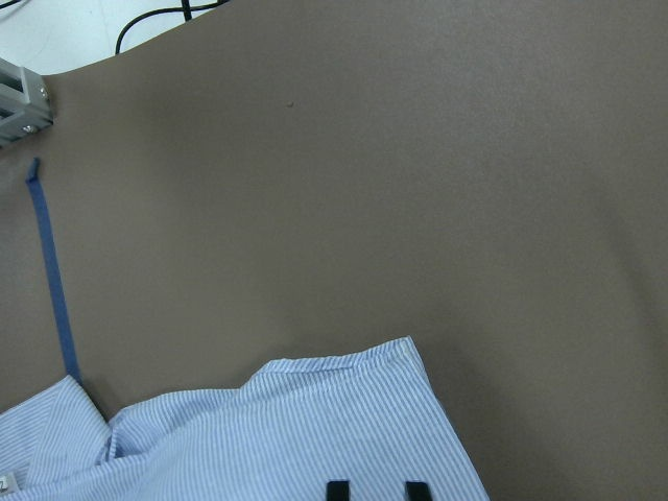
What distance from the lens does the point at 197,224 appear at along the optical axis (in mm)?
293

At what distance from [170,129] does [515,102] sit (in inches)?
8.04

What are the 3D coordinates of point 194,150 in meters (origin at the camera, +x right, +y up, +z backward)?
(-0.087, 0.061, -0.298)

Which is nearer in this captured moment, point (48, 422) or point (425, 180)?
point (425, 180)

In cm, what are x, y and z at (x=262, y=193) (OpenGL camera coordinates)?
(-4.3, 3.3, -28.4)

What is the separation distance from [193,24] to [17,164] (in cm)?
15.6

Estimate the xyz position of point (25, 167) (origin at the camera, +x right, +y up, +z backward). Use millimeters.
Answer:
(-212, 56, -330)

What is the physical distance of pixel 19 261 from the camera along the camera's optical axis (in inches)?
12.79

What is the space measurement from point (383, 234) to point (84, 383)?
0.695 ft

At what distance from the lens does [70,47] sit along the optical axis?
45.7cm

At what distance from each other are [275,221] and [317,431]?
0.117 m

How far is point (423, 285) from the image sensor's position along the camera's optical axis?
10.04 inches

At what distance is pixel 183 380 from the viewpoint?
0.287 metres

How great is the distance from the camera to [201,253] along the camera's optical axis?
0.291m

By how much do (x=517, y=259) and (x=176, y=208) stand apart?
20.0 cm

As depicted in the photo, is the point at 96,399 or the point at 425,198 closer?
the point at 425,198

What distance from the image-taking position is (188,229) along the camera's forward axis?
0.967ft

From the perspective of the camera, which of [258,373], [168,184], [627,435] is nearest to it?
[627,435]

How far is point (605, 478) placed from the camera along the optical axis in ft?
0.743

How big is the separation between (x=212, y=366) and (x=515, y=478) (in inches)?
6.78

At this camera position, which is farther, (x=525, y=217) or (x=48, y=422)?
(x=48, y=422)

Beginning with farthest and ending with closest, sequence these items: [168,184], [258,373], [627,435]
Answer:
[168,184] → [258,373] → [627,435]

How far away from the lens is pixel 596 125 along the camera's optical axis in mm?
241
